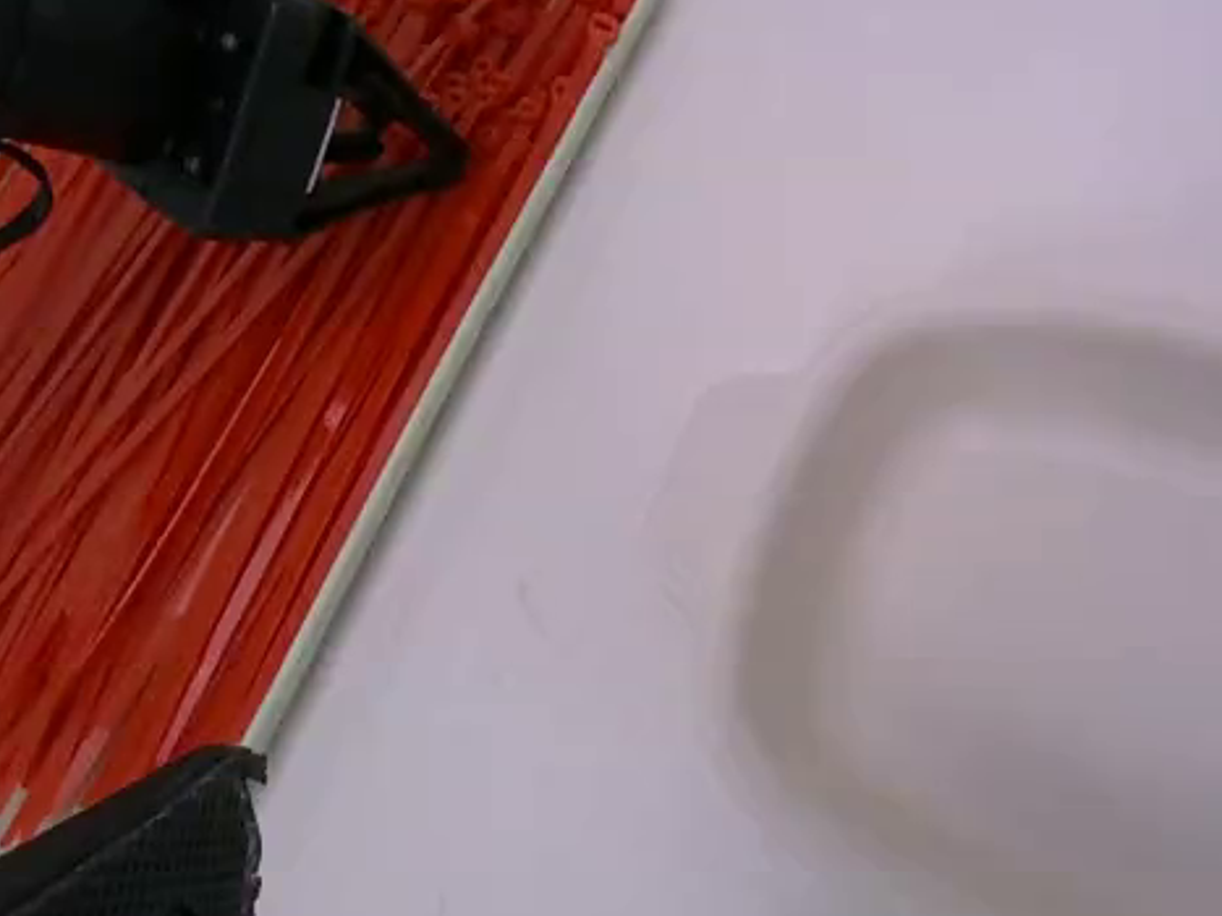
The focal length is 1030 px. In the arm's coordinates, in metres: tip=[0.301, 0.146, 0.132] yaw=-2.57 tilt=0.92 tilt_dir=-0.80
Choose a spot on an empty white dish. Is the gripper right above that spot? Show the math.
Empty white dish: pixel (809, 540)
Where the gripper would land: (928, 860)
Gap right in the image ≈ -0.023 m
Gap up in the image ≈ 0.074 m
Image right, in the arm's axes = (cos(yaw), sin(yaw)) = (cos(-2.57), sin(-2.57)) = (-0.841, -0.541)
Image up, in the arm's axes = (-sin(yaw), cos(yaw)) = (0.541, -0.841)
Move = gap right × image right + gap up × image up = -0.023 × (-0.841, -0.541) + 0.074 × (0.541, -0.841) = (0.059, -0.050) m
Target = tip + move = (0.301, 0.146) + (0.059, -0.050) = (0.360, 0.096) m
Length of the move = √(0.059² + (-0.050)²) = 0.077 m
Lined up (within 0.02 m)? 0.077 ≥ 0.02, so no
